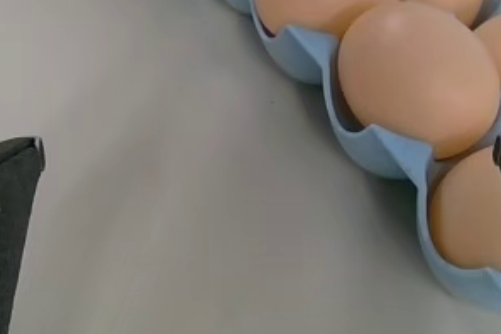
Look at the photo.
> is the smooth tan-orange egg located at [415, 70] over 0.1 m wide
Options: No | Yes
No
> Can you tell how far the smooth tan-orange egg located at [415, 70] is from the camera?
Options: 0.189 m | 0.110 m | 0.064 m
0.189 m
